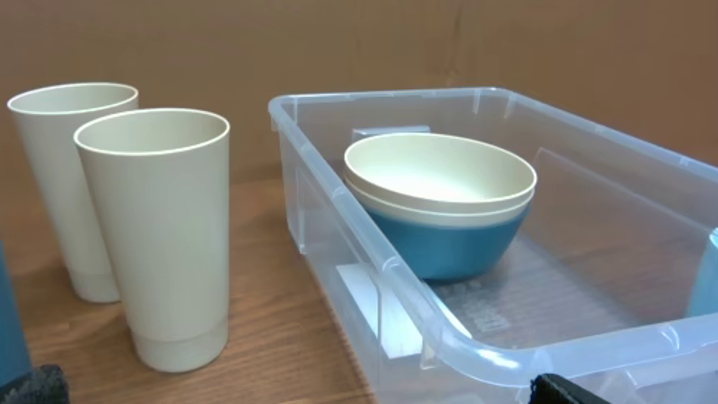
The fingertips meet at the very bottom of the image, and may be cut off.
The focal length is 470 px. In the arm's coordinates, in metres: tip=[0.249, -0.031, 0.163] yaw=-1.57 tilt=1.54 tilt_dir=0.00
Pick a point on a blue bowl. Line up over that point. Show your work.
Blue bowl: pixel (449, 253)
Spot straight below the gripper: below the image
Gap right in the image ~ 0.123 m
Gap up in the image ~ 0.258 m
Image right, in the arm's axes = (cos(yaw), sin(yaw)) = (cos(-1.57), sin(-1.57)) = (0.001, -1.000)
Image up, in the arm's axes = (-sin(yaw), cos(yaw)) = (1.000, 0.001)
Move = gap right * image right + gap up * image up = 0.123 * (0.001, -1.000) + 0.258 * (1.000, 0.001) = (0.258, -0.123) m
New position = tip + move = (0.249, -0.031) + (0.258, -0.123) = (0.507, -0.154) m
Length of the move = sqrt(0.258**2 + (-0.123)**2) = 0.286 m
Lined up before the move (within 0.02 m)? 0.286 >= 0.02, so no
